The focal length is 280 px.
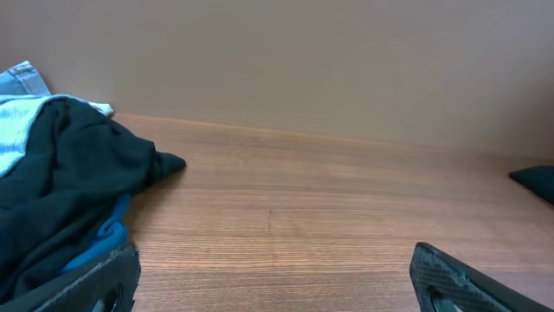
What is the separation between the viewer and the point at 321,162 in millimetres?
543

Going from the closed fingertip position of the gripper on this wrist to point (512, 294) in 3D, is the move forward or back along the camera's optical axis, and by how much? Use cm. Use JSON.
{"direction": "back", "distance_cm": 3.4}

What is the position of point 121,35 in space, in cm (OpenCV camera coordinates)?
(-28.0, -21.6, 49.9)

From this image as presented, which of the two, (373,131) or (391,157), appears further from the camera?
(373,131)

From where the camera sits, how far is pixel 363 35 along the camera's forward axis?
0.557m

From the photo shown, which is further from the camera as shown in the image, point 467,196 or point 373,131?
point 373,131

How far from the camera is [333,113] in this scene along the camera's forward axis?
0.644 meters

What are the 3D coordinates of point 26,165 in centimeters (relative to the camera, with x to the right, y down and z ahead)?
(-23.9, 0.9, 26.5)

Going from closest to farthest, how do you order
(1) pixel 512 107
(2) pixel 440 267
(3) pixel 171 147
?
1. (2) pixel 440 267
2. (3) pixel 171 147
3. (1) pixel 512 107

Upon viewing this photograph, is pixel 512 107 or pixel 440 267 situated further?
pixel 512 107

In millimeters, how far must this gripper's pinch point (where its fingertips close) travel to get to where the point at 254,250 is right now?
242

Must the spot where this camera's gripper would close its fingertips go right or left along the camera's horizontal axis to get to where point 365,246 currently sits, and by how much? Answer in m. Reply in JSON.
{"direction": "right", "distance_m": 0.115}

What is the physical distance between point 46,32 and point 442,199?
75.6cm

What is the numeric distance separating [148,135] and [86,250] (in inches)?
11.68

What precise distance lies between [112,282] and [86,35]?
562 mm

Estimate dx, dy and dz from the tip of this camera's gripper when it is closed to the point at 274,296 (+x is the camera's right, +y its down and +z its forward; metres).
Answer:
(-0.002, 0.105, 0.182)

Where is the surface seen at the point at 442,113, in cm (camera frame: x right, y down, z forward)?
(40.4, -10.7, 68.4)

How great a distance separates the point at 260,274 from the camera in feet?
0.977

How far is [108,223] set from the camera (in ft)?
0.904

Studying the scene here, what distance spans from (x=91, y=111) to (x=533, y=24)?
842mm

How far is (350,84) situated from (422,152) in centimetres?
25.6

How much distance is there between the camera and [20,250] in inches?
8.25

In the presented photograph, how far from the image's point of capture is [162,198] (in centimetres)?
36.9

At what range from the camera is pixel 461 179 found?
59.3 centimetres

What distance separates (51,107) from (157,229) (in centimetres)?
18.8

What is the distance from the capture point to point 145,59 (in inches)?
20.69

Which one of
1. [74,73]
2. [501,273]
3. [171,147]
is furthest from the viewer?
[74,73]
